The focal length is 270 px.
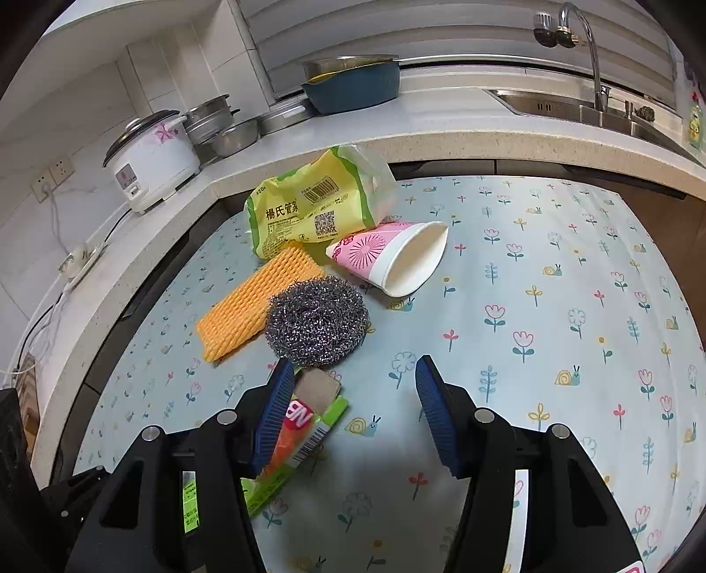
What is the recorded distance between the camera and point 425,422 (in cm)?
14.6

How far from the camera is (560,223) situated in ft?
0.723

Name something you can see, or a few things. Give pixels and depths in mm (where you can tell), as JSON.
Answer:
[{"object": "orange foam net", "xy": [256, 304]}, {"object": "tap", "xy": [595, 67]}, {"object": "rice cooker", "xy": [150, 163], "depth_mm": 462}, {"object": "blue basin", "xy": [353, 88], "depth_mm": 520}, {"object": "pink paper cup", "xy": [388, 256], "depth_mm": 195}, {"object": "yellow-green package", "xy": [309, 207], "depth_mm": 257}]

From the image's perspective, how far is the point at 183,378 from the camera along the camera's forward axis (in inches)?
8.89

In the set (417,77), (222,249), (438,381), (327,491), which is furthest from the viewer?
(417,77)

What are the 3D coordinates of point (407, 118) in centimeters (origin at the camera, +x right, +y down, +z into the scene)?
(9.0, -30.4, 39.0)

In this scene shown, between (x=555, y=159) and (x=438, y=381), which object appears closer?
(x=438, y=381)

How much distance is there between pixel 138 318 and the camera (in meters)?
0.329

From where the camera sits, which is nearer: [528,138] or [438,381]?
[438,381]

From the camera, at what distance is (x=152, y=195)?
0.513 metres

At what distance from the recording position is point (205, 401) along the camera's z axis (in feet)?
0.653

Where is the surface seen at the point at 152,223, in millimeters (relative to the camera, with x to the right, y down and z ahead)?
(-409, -147, 428)

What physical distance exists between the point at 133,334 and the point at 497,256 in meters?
0.488

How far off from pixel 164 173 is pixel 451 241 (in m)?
0.665

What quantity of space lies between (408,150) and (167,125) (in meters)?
0.593

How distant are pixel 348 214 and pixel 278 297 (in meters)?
0.098

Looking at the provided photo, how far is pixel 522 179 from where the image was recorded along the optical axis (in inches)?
11.53

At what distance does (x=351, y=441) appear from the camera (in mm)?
150
